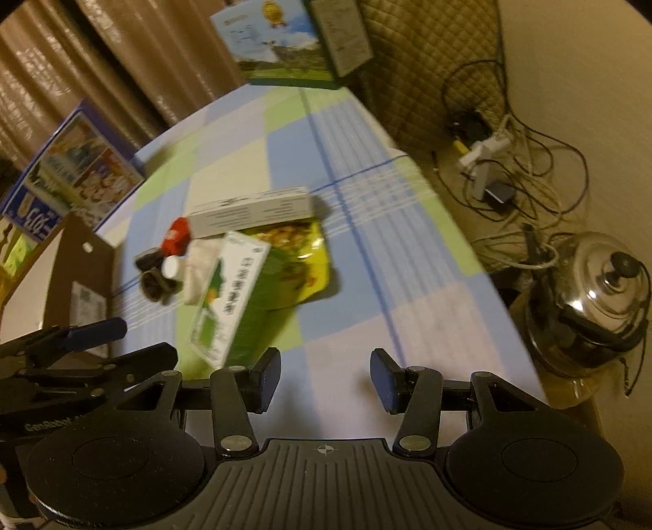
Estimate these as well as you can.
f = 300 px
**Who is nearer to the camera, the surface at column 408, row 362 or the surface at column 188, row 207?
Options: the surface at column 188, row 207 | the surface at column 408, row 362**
the surface at column 408, row 362

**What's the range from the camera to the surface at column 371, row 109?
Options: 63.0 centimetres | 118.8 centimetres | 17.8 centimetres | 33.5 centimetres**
63.0 centimetres

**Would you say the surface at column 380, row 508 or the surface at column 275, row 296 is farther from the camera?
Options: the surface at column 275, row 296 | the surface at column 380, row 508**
the surface at column 275, row 296

